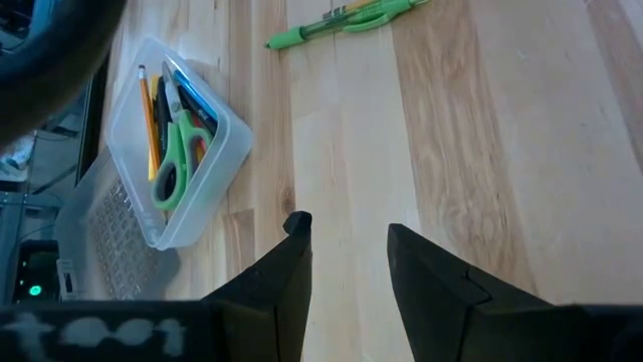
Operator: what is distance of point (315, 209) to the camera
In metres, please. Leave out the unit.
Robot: 0.220
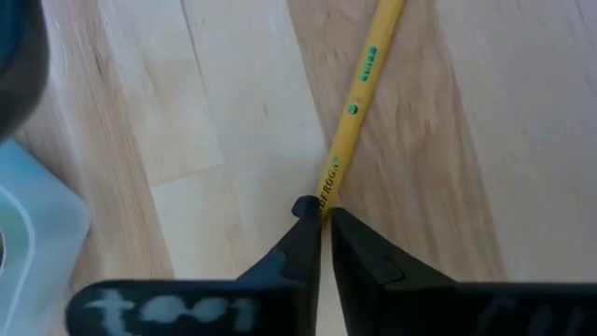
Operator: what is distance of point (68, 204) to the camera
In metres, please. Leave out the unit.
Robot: 0.147
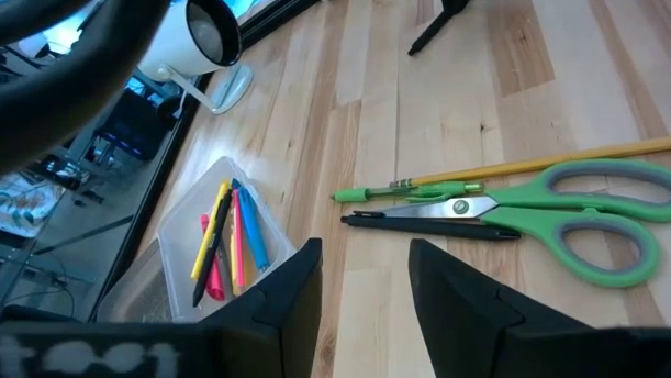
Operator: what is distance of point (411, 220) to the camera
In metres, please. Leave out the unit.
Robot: 0.270
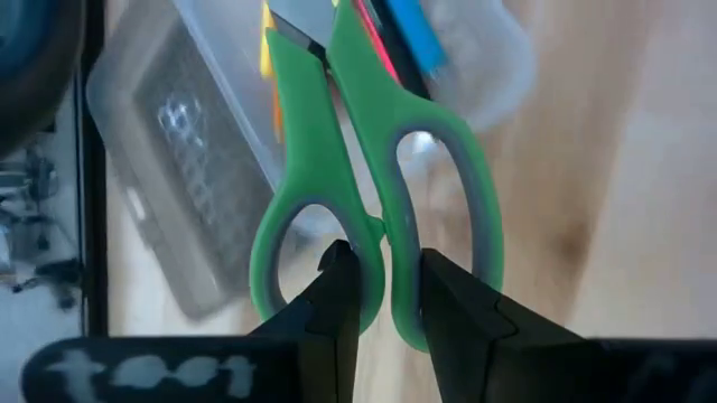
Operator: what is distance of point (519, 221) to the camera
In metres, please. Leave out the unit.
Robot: 0.172
